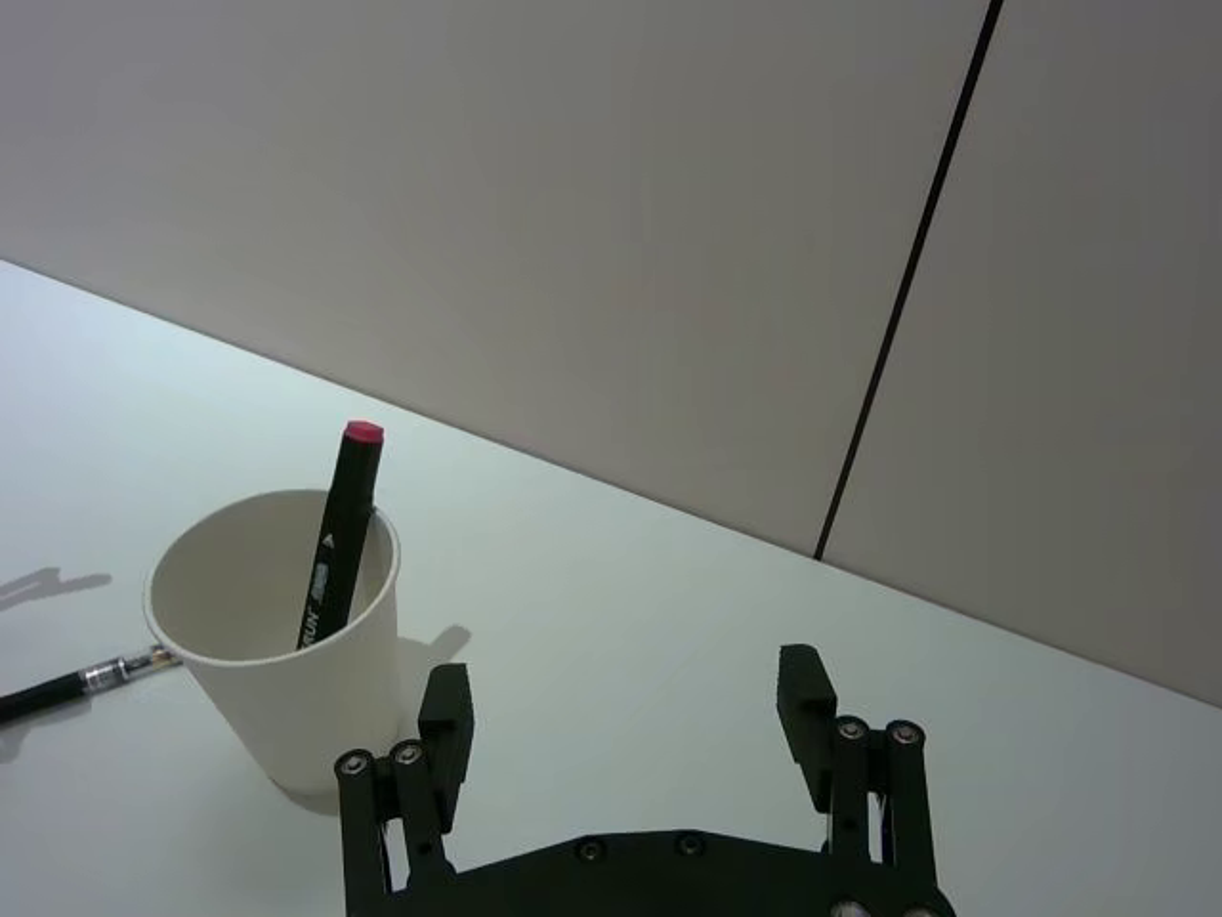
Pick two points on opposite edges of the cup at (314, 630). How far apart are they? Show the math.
Physical span ≈ 12.3 cm
Edge pixels: (218, 512), (396, 731)
Apparent span = √((396 - 218)² + (731 - 512)²) = 282 px
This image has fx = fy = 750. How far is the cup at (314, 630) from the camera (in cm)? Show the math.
Depth = focal length × physical span / apparent span = 750 × 12.3 / 282 = 32.7 cm
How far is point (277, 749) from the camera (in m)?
0.299
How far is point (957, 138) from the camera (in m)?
0.293
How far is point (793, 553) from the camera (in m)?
0.454
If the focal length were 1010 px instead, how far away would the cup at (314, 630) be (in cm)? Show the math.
Depth = focal length × physical span / apparent span = 1010 × 12.3 / 282 = 44.1 cm
